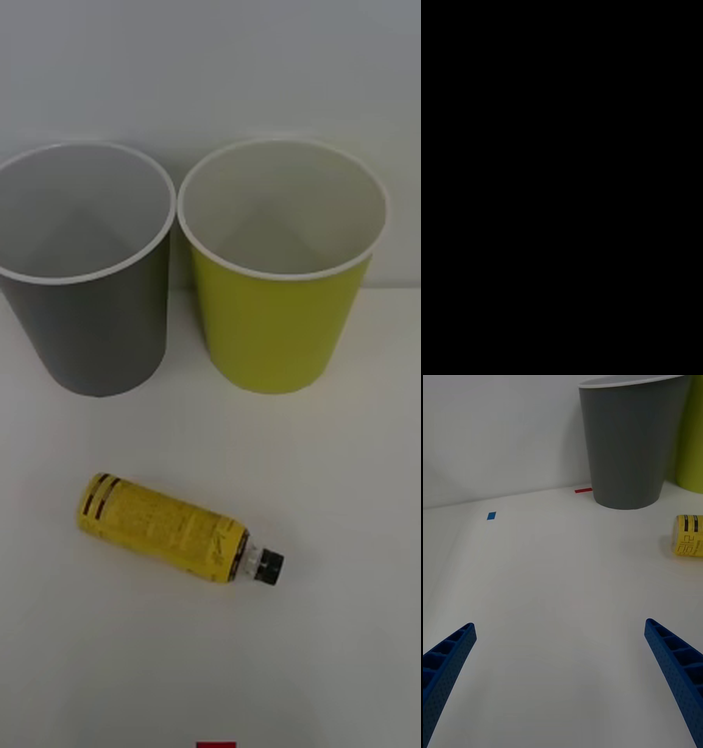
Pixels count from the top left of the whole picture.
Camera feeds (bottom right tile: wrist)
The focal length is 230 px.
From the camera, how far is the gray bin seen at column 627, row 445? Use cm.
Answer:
Depth: 41.0 centimetres.
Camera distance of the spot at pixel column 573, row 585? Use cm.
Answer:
Estimated at 35.8 centimetres.
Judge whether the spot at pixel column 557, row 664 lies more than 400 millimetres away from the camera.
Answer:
no
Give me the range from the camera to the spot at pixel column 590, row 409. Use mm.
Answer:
It's about 401 millimetres away.
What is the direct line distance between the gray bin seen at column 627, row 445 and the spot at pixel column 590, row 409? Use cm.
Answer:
Approximately 9.1 centimetres.
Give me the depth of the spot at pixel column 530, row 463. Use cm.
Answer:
Depth: 59.0 centimetres.
